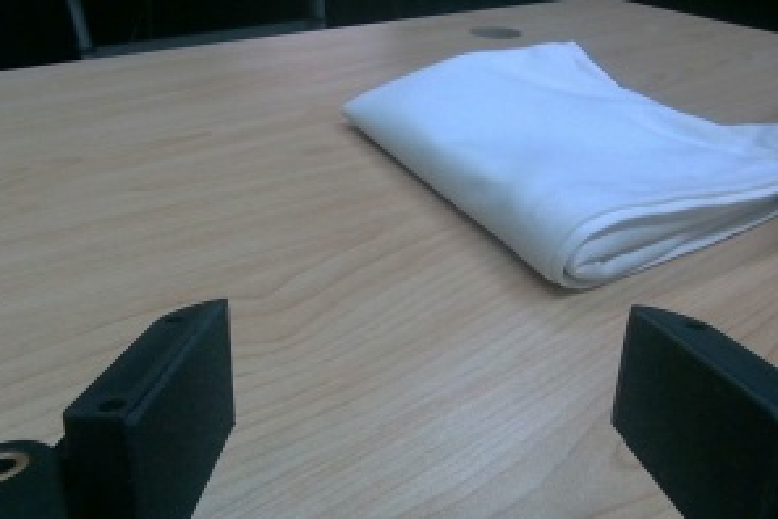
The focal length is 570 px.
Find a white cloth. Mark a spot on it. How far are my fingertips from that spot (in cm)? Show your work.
Where the fingertips would meet: at (417, 329), depth ≈ 11.4 cm
White cloth: at (611, 182), depth ≈ 22.3 cm
Ahead = object depth − fingertip depth = 22.3 − 11.4 = 10.9 cm
Right of the fingertips ≈ 8.6 cm
Down from the fingertips ≈ -5.1 cm
Distance = √(ahead² + right² + down²) = √(10.9² + 8.6² + (-5.1)²) = 14.8 cm
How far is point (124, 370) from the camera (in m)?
0.074
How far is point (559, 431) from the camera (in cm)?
16.1
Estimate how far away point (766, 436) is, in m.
0.066
